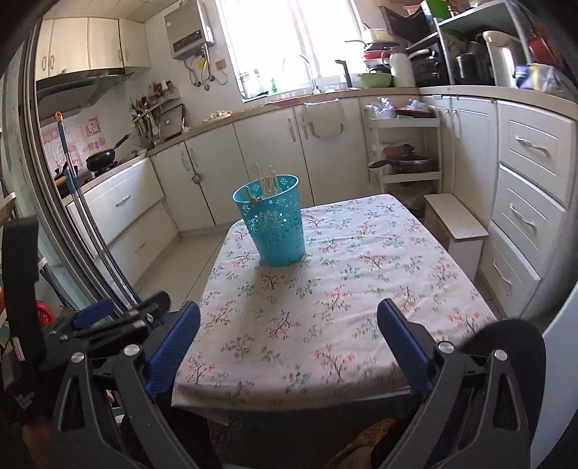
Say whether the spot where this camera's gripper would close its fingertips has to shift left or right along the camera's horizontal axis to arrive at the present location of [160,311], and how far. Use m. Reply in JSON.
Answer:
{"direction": "left", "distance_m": 0.097}

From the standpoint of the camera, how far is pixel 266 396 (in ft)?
0.766

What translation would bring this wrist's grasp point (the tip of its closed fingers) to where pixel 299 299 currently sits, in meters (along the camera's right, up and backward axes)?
(0.016, -0.061, -0.238)

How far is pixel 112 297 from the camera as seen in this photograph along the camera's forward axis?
46.5 centimetres

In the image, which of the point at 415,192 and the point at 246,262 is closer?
the point at 246,262

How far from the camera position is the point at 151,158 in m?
1.299

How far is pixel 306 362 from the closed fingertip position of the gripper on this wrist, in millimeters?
181

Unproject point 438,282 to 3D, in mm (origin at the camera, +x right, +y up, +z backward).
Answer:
(248, -67, -304)

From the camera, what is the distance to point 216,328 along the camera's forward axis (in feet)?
1.127

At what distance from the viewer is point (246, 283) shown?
43.2 centimetres

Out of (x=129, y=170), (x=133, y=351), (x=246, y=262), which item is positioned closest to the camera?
(x=133, y=351)

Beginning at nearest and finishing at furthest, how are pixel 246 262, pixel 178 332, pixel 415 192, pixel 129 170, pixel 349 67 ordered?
pixel 178 332 < pixel 246 262 < pixel 415 192 < pixel 129 170 < pixel 349 67

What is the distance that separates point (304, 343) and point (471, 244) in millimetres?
733

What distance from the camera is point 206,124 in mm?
1157

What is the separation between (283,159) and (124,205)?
3.375 ft

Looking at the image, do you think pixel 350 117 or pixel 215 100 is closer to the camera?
pixel 350 117

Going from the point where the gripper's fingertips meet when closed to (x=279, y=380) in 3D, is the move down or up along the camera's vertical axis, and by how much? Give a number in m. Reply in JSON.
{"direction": "down", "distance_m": 0.141}

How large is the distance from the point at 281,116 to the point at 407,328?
1254 millimetres

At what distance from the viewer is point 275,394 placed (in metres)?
0.233

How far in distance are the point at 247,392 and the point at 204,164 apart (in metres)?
1.371

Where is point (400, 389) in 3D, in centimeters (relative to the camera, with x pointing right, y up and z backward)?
(14.1, -18.8, -21.0)

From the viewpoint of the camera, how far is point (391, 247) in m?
0.417

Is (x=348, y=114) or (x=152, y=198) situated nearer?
(x=348, y=114)

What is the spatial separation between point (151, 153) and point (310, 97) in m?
1.142

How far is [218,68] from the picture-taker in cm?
133.1

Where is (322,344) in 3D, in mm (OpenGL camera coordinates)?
(46, -141, -280)

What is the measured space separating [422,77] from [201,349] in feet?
5.251
